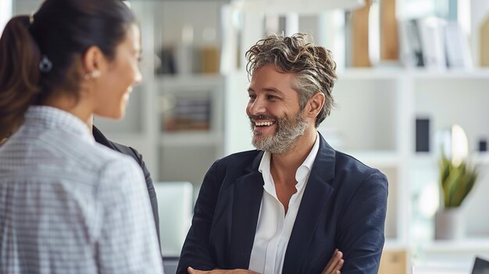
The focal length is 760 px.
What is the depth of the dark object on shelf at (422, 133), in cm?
431.6
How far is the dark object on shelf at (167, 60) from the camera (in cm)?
591.4
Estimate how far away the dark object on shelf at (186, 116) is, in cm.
601.6
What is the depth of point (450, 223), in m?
4.176
